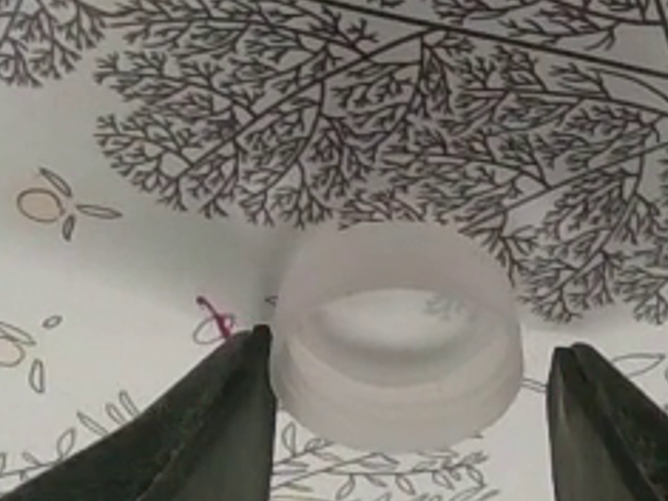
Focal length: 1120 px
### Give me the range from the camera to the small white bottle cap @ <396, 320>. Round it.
I'd say 15 cm.

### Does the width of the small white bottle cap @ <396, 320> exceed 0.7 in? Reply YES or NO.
YES

